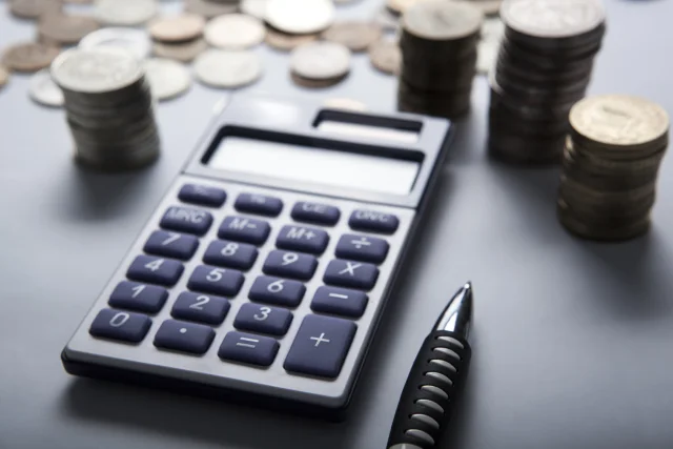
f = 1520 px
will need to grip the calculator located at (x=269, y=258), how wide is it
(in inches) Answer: 2.5 inches
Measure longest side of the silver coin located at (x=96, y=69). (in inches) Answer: 0.9 inches
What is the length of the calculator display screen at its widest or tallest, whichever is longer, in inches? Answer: 2.1 inches
